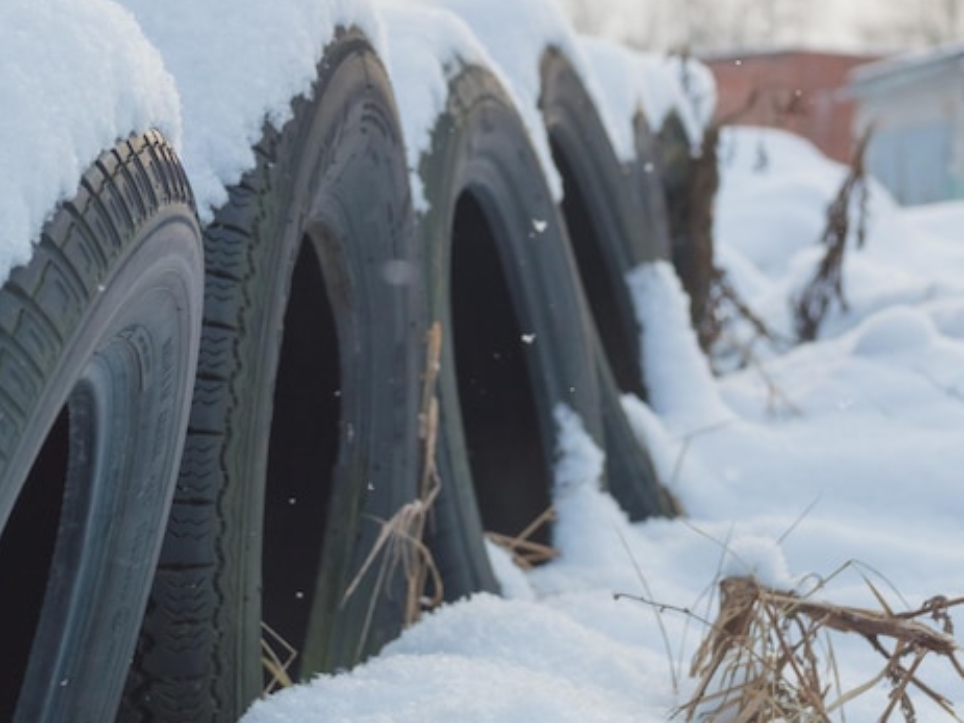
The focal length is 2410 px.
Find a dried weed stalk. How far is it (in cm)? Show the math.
Location: (413, 513)
Edge pixels: (404, 621), (438, 323)
Apparent span = √((438 - 404)² + (621 - 323)²) = 300 px
Actual span ≈ 22.6 cm
Depth = focal length · actual span / apparent span = 2410 · 22.6 / 300 = 181.6 cm
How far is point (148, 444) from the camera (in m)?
1.43
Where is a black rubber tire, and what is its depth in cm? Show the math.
Location: (490, 332)
Edge pixels: (477, 65), (494, 590)
Apparent span = √((494 - 477)² + (590 - 65)²) = 525 px
Actual span ≈ 50.5 cm
Depth = focal length · actual span / apparent span = 2410 · 50.5 / 525 = 231.8 cm
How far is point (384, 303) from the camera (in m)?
1.85
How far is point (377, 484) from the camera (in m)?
1.82
